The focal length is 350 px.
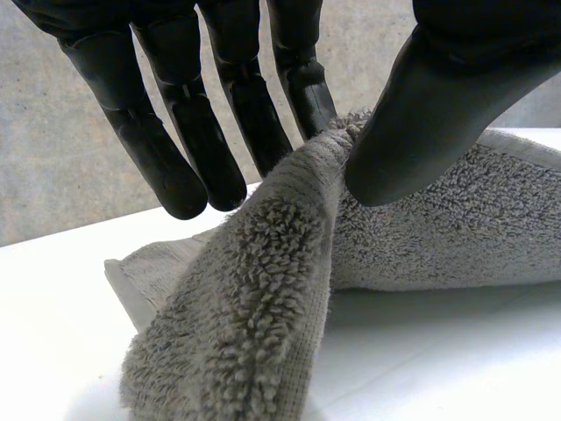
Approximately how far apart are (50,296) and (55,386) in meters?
0.153

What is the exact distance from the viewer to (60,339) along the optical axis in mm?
284

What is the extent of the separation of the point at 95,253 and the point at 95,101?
0.265 m

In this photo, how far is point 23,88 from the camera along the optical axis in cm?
51.9

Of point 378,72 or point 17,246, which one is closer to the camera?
point 17,246

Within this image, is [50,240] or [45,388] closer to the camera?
[45,388]

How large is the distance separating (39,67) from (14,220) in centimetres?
24.5

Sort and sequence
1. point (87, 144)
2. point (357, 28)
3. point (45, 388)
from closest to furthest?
1. point (45, 388)
2. point (87, 144)
3. point (357, 28)

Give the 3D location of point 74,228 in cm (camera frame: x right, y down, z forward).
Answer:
(-35.6, 2.6, 58.7)

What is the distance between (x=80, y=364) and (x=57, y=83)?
46.9 cm

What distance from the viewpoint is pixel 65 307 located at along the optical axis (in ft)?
1.095

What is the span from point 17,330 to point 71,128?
364 millimetres

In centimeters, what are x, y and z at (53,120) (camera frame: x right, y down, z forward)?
(-36.3, -14.8, 54.5)

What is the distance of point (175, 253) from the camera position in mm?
357

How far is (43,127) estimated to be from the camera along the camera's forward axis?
54.0cm

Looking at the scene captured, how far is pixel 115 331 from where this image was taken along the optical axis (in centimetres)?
28.6

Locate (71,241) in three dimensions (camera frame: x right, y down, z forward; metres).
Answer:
(-0.320, 0.043, 0.521)

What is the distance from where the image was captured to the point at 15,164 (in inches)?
21.08

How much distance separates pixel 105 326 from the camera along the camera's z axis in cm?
29.4

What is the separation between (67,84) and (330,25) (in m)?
0.510

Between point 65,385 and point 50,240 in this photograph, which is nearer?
point 65,385

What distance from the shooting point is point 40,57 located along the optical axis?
520 millimetres

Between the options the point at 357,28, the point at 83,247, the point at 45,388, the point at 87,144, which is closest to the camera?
the point at 45,388
